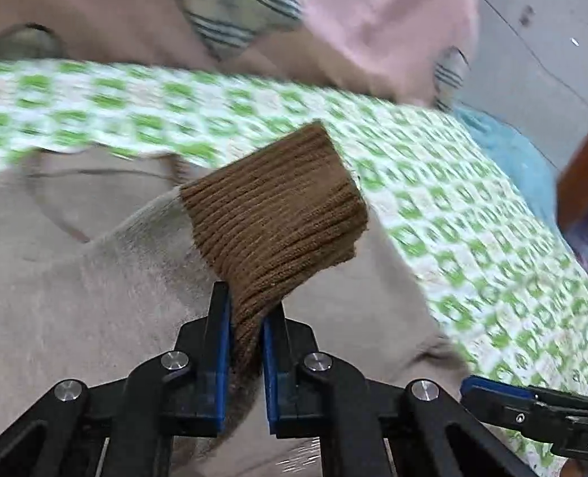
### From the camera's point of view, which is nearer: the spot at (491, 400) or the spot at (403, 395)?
spot at (403, 395)

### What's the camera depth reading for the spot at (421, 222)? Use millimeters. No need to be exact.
416

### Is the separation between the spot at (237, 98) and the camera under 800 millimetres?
Yes

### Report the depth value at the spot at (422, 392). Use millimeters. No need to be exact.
73

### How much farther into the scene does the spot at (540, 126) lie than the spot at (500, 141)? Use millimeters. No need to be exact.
235

